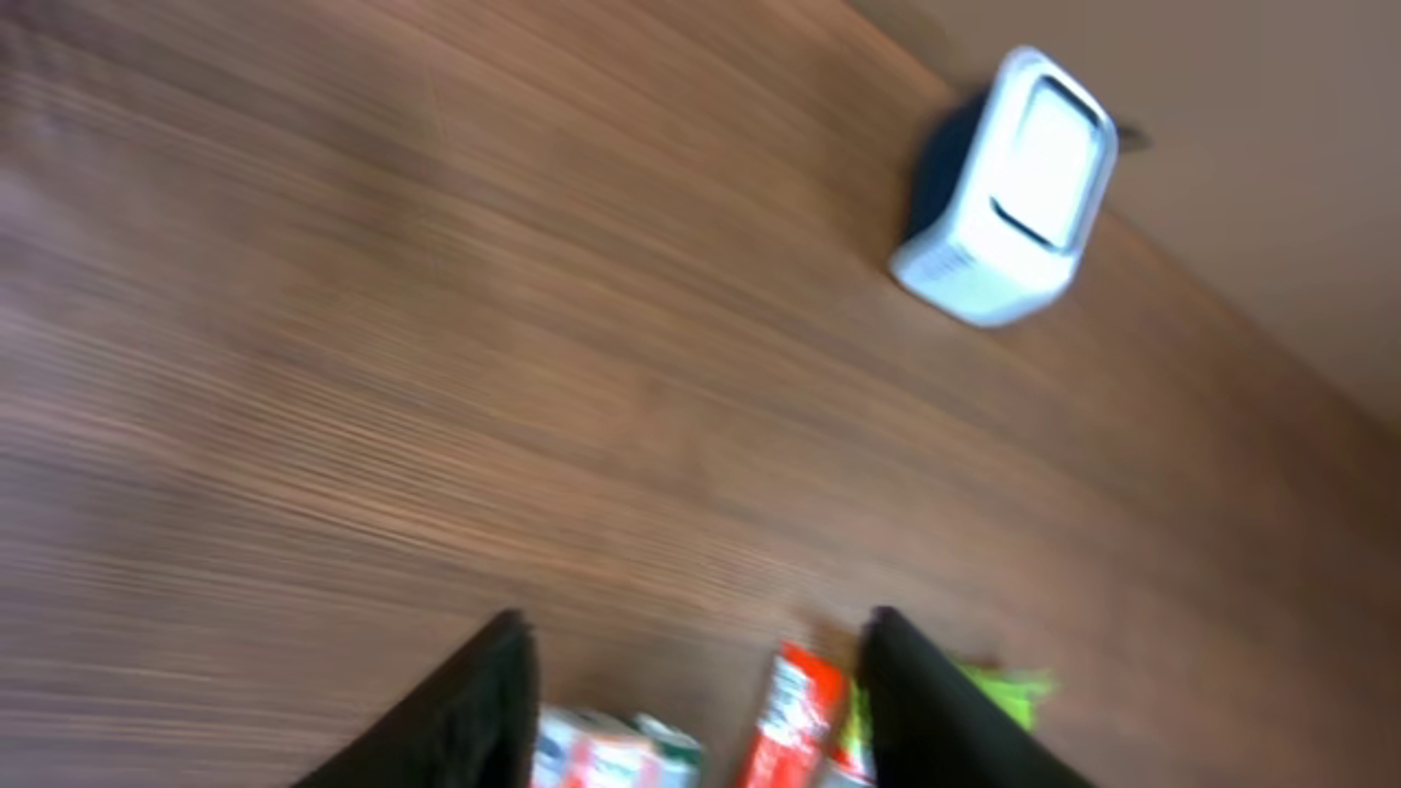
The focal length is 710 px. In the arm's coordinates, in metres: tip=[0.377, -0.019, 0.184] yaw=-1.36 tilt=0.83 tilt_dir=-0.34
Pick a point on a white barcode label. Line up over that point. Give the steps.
White barcode label: at (784, 714)
Going straight down, the gripper lands at: (432, 589)
Offset right in the image ≈ 0.158 m
Offset up in the image ≈ -0.057 m
Image right, in the arm's axes = (cos(yaw), sin(yaw)) = (cos(-1.36), sin(-1.36)) = (0.209, -0.978)
Image up, in the arm's axes = (-sin(yaw), cos(yaw)) = (0.978, 0.209)
Move = offset right × image right + offset up × image up = 0.158 × (0.209, -0.978) + (-0.057) × (0.978, 0.209) = (-0.023, -0.166) m
Target = tip + move = (0.377, -0.019) + (-0.023, -0.166) = (0.354, -0.185) m
Distance to move = √((-0.023)² + (-0.166)²) = 0.168 m
Lined up to begin with (within 0.02 m)? 0.168 ≥ 0.02, so no
